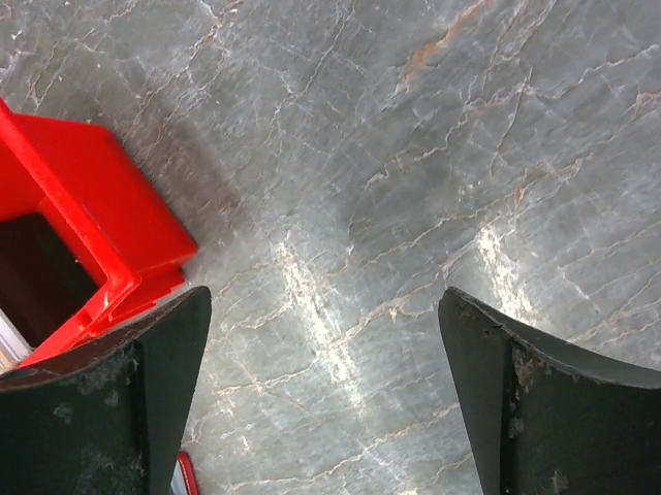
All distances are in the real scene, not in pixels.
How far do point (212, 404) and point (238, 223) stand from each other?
0.129 meters

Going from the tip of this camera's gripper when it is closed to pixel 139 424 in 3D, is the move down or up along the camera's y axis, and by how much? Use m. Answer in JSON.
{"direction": "down", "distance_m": 0.024}

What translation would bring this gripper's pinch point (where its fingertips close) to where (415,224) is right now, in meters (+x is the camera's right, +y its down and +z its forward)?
(0.051, -0.031, 0.077)

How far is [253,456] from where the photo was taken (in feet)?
0.911

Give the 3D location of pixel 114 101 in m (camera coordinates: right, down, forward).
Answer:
(-0.136, -0.094, 0.255)

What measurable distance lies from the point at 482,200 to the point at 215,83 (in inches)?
6.59

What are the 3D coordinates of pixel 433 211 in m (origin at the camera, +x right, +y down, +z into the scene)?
(0.058, -0.020, 0.223)

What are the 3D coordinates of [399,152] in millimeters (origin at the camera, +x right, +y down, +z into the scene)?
(39, -53, 222)

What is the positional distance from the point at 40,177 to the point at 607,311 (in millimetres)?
288

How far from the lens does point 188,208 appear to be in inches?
10.08

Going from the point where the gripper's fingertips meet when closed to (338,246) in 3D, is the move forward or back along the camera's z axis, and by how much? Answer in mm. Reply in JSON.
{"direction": "forward", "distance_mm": 89}

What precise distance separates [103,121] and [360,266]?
19.0cm

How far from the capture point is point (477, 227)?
0.219 m

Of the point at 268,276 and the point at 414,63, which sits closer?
the point at 414,63

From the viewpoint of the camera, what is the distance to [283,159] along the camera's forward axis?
0.776 feet

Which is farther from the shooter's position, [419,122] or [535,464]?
[419,122]

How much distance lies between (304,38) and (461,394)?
19.6 cm

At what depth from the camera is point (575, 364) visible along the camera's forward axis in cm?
7.8

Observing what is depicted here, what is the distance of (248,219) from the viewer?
0.814ft

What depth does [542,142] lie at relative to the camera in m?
0.205

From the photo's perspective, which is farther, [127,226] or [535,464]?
[127,226]

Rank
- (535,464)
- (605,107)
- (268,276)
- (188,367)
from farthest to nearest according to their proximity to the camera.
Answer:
(268,276) > (605,107) > (188,367) > (535,464)

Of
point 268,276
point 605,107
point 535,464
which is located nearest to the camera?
point 535,464

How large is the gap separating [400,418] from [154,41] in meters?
0.274

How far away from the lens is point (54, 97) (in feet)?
0.866

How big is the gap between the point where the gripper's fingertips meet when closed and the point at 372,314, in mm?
98

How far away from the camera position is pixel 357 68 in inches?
8.62
